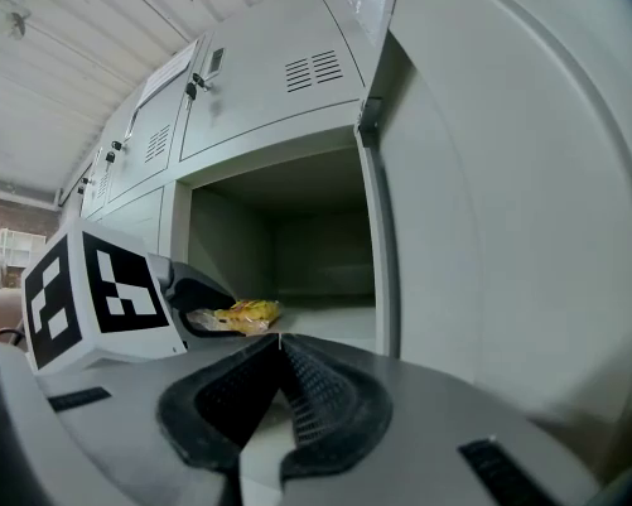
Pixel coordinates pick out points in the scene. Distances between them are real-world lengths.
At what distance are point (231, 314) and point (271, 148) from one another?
199mm

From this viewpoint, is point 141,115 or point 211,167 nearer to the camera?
point 211,167

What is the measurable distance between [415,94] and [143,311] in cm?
19.6

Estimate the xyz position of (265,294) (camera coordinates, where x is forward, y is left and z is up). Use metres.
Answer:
(0.507, 0.136, -0.116)

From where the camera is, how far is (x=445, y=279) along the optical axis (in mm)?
88

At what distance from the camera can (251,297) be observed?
1.437ft

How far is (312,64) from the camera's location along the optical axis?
170mm

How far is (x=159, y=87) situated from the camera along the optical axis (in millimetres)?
251

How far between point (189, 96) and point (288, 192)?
0.242 metres

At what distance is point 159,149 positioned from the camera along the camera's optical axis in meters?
0.227

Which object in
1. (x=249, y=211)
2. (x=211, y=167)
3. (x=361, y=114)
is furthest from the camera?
(x=249, y=211)

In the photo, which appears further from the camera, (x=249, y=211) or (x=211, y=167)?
(x=249, y=211)

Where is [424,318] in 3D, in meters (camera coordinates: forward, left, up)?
(0.111, -0.067, -0.041)

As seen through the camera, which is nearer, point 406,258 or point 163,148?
point 406,258

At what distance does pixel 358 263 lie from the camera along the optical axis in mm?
530

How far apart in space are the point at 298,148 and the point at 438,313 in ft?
0.606

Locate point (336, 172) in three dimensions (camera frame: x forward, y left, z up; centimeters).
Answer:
(29.5, -3.5, 13.0)

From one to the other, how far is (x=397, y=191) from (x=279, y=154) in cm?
12.8

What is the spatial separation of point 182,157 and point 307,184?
21.6 centimetres

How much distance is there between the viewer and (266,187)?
33.5cm

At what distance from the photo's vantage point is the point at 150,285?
93mm

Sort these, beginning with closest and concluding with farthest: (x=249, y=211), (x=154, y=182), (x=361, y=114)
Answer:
(x=361, y=114) < (x=154, y=182) < (x=249, y=211)

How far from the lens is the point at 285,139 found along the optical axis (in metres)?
0.171
